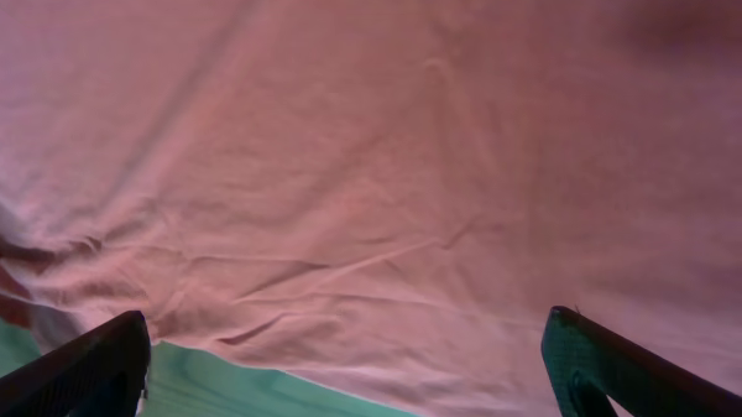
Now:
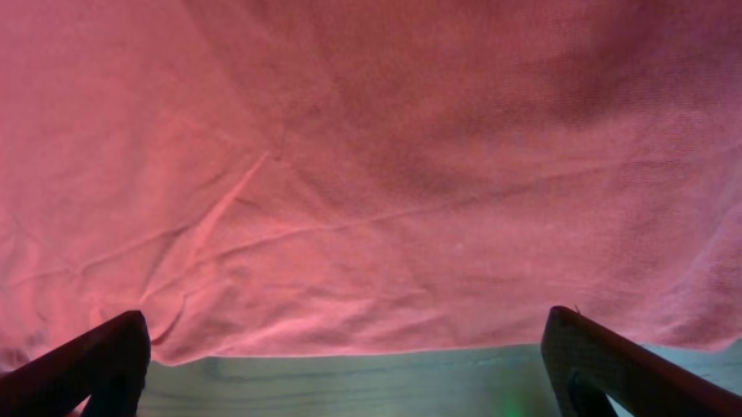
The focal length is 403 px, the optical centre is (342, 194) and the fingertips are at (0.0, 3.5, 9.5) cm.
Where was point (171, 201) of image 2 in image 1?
[323, 241]
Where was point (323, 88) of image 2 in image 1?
[515, 215]
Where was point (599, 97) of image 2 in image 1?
out of view
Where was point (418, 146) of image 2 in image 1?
[575, 285]
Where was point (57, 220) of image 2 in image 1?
[200, 216]
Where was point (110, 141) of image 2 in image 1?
[297, 179]
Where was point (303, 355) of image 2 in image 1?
[367, 399]
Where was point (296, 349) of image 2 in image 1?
[363, 392]
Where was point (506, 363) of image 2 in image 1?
out of view
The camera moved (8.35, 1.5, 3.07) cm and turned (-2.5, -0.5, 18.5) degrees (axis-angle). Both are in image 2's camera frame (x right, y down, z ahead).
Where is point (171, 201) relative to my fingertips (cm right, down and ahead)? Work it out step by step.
Match in image 1: (323, 241)
Lens distortion: small
Corrected for the turn = (323, 241) rotated by (2.5, 0.5, -18.5) degrees = (340, 227)
Disparity in x = 340 - 171 = 169 px
Pixels from centre = 340 - 342 = -2 px
Depth = (focal length * move right - pixels from centre * move ahead) / disparity = (403 * 8.35 - (-2) * 3.07) / 169 = (3365.05 - (-6.14)) / 169 = 3371.19 / 169 = 19.9 cm
Right of the camera = (x - centre x) * depth / focal length = (171 - 342) * 19.9 / 403 = -8.4 cm
Down from the camera = (y - centre y) * depth / focal length = (201 - 194) * 19.9 / 403 = 0.3 cm
From the fingertips = (right, down, depth) - fingertips = (-8.4, 0.3, 19.9) - (0.0, 3.5, 9.5) = (-8.4, -3.2, 10.4) cm
If I closed now, would that point be between the fingertips? no
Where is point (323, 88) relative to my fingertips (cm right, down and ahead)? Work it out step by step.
Match in image 1: (515, 215)
Lens distortion: small
Corrected for the turn = (515, 215) rotated by (2.5, 0.5, -18.5) degrees = (514, 141)
Disparity in x = 514 - 323 = 191 px
Pixels from centre = 514 - 342 = 172 px
Depth = (focal length * move right - pixels from centre * move ahead) / disparity = (403 * 8.35 - 172 * 3.07) / 191 = (3365.05 - 528.04) / 191 = 2837.01 / 191 = 14.9 cm
Right of the camera = (x - centre x) * depth / focal length = (323 - 342) * 14.9 / 403 = -0.7 cm
Down from the camera = (y - centre y) * depth / focal length = (88 - 194) * 14.9 / 403 = -3.9 cm
From the fingertips = (right, down, depth) - fingertips = (-0.7, -3.9, 14.9) - (0.0, 3.5, 9.5) = (-0.7, -7.4, 5.4) cm
If I closed now, would that point be between the fingertips? no
